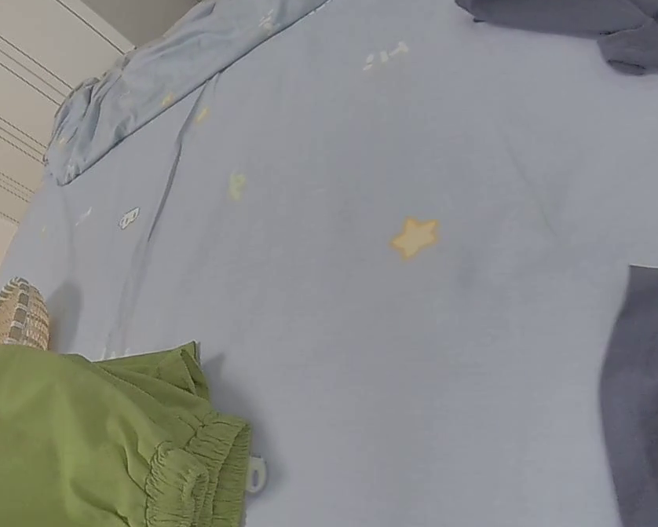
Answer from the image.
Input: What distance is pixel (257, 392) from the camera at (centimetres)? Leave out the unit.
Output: 27.4
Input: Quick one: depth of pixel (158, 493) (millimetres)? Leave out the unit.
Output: 189
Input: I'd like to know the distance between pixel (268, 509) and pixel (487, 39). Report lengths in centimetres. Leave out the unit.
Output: 41.9
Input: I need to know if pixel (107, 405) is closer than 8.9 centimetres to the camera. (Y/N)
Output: N
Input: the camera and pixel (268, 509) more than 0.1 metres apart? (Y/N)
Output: Y
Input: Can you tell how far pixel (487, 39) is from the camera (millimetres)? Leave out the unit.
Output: 350
